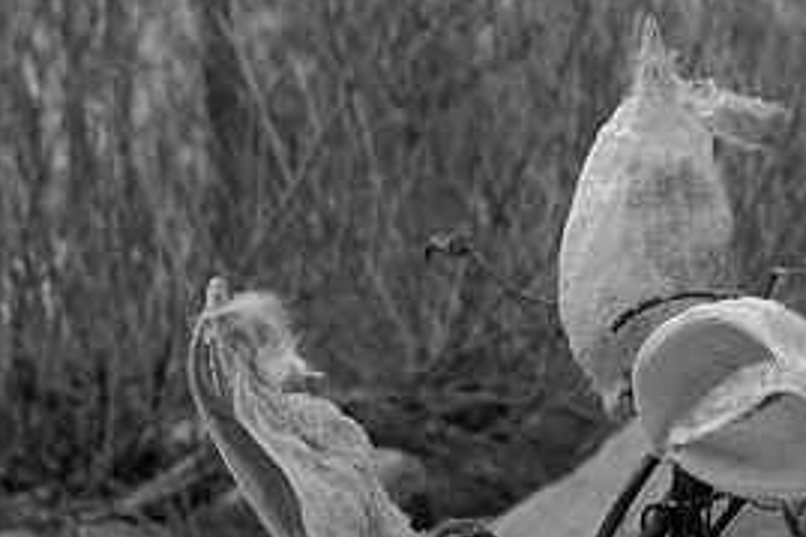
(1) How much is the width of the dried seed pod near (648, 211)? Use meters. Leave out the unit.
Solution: 0.038
